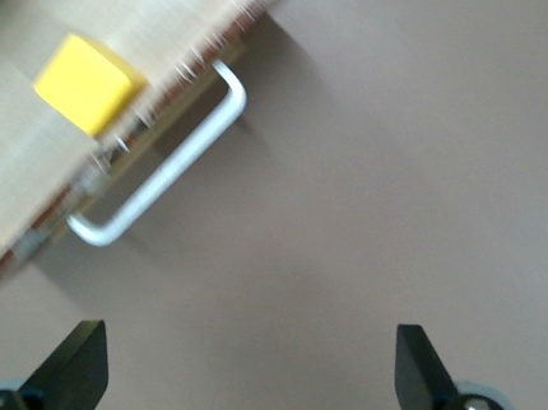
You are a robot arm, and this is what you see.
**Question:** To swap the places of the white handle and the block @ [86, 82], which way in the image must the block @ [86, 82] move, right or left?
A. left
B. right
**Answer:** B

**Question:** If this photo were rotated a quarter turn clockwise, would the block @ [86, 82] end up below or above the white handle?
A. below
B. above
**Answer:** B

